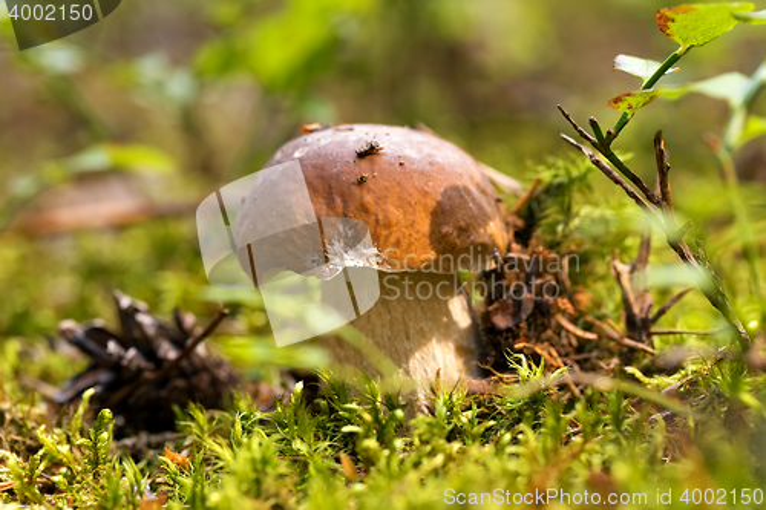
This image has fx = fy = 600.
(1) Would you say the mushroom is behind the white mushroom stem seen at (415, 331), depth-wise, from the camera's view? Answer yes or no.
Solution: No.
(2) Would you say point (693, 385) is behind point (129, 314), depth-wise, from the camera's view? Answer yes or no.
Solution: No.
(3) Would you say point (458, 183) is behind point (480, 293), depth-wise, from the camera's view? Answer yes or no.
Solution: No.
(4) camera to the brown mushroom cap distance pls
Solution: Approximately 14.3 centimeters.
